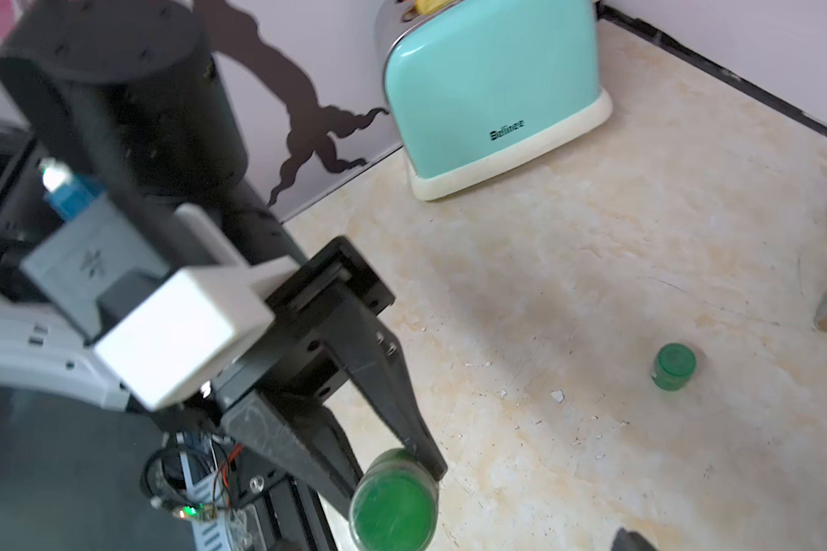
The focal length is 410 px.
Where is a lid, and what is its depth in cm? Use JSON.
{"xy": [393, 502], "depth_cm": 15.2}
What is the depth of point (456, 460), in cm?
41.4
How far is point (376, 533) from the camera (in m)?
0.15
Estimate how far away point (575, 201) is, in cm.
52.8
